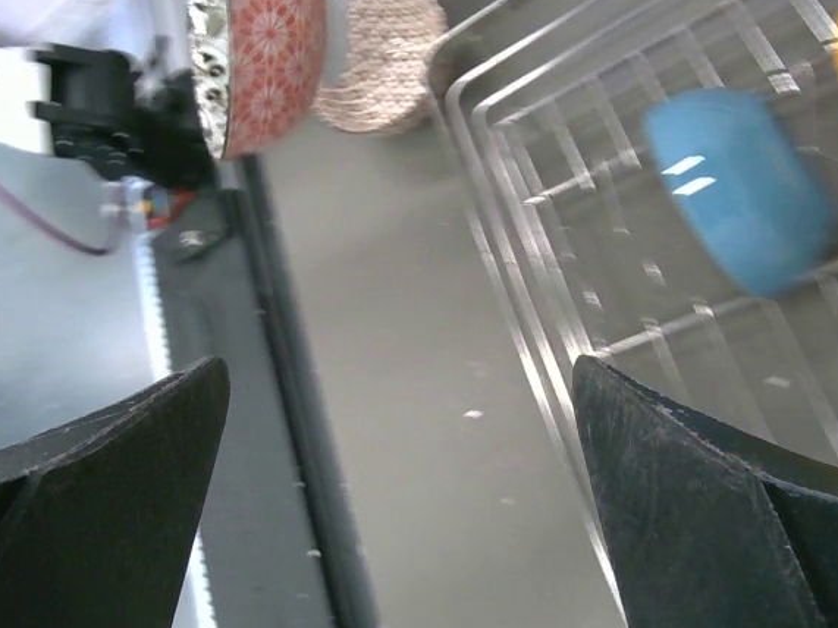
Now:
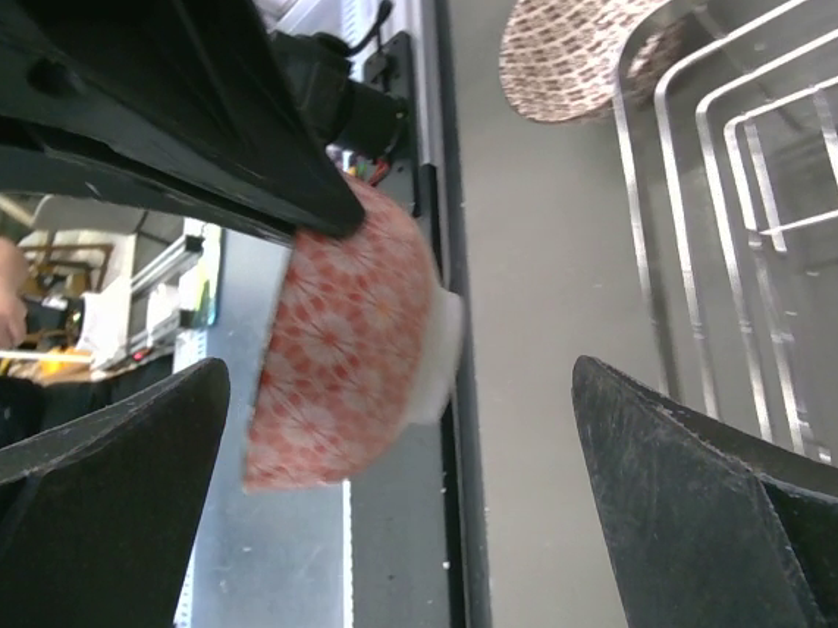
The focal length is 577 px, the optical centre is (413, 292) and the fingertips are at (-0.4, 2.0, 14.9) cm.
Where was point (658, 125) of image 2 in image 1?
[454, 126]
